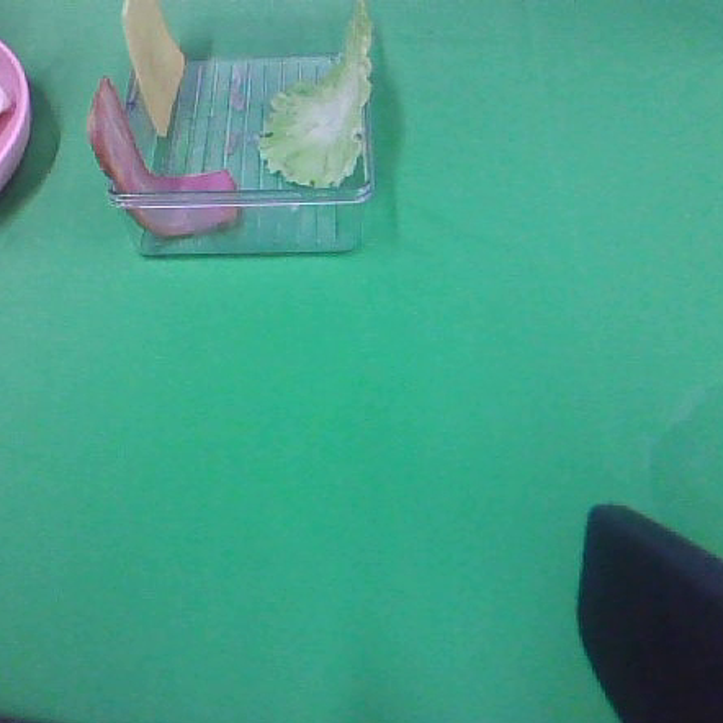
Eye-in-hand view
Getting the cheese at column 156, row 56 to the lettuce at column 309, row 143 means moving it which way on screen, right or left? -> Right.
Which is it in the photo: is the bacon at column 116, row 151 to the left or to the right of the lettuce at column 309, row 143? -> Left.
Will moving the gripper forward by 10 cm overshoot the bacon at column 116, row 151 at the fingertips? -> Nope.
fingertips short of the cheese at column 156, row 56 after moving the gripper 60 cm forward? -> Nope.
